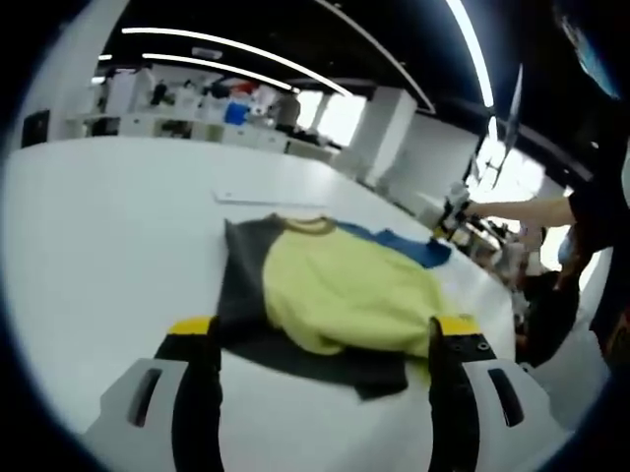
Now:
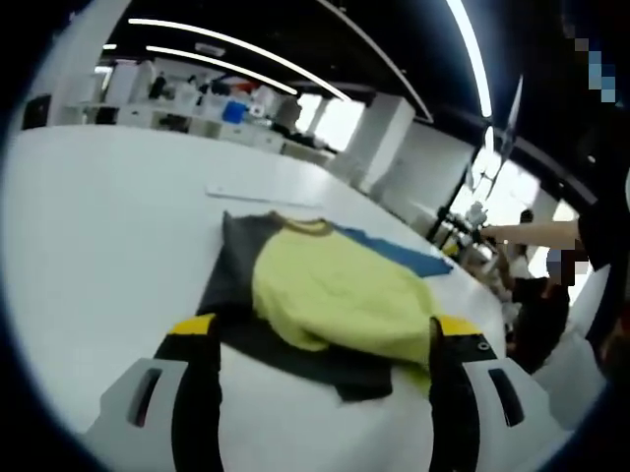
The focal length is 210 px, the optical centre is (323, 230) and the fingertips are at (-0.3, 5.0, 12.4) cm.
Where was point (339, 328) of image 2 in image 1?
[350, 329]
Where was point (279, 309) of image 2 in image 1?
[290, 314]
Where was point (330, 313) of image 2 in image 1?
[340, 314]
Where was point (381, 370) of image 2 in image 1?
[394, 366]
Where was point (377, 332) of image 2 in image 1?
[387, 331]
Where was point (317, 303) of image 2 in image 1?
[327, 305]
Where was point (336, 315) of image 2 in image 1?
[346, 315]
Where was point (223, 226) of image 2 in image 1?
[226, 233]
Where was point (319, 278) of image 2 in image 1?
[327, 279]
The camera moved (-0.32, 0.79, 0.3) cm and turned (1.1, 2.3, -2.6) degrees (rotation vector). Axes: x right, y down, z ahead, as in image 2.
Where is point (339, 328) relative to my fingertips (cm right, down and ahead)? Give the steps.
In image 1: (350, 329)
Lens distortion: small
Corrected for the turn = (350, 329) rotated by (-1.1, -2.3, 2.6) degrees = (337, 335)
Shift in y = 335 - 328 = 7 px, too small to triangulate
Depth ~ 16.5 cm
Right of the camera ~ 1.3 cm
Down from the camera ~ 8.4 cm
Offset = (right, down, depth) - fingertips = (1.3, 8.4, 16.5) - (-0.3, 5.0, 12.4) = (1.6, 3.4, 4.1) cm
Between the fingers? no
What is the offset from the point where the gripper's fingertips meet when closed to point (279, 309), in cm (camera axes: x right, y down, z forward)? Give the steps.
In image 1: (290, 314)
Lens distortion: small
Corrected for the turn = (290, 314) rotated by (-1.1, -2.3, 2.6) degrees = (277, 318)
Shift in y = 318 - 309 = 9 px, too small to triangulate
Depth ~ 17.2 cm
Right of the camera ~ -3.9 cm
Down from the camera ~ 6.9 cm
Offset = (right, down, depth) - fingertips = (-3.9, 6.9, 17.2) - (-0.3, 5.0, 12.4) = (-3.6, 1.9, 4.8) cm
Between the fingers? no
